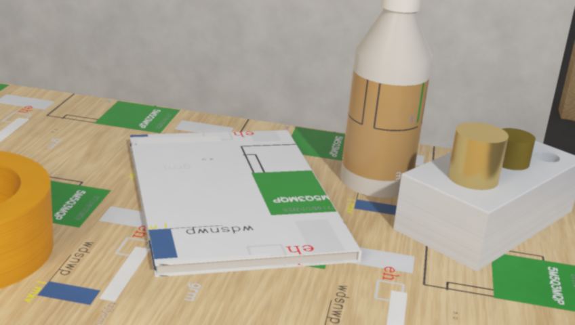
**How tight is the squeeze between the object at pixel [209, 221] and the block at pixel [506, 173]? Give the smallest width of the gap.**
41 millimeters

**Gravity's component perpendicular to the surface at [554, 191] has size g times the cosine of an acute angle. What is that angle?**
90 deg

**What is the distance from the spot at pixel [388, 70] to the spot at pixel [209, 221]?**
176 millimeters

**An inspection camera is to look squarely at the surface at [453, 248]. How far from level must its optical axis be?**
0 deg

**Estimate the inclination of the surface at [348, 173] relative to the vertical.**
0 deg

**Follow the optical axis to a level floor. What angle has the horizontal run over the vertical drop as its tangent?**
65 deg

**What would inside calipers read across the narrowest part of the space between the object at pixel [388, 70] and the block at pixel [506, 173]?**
30 millimeters

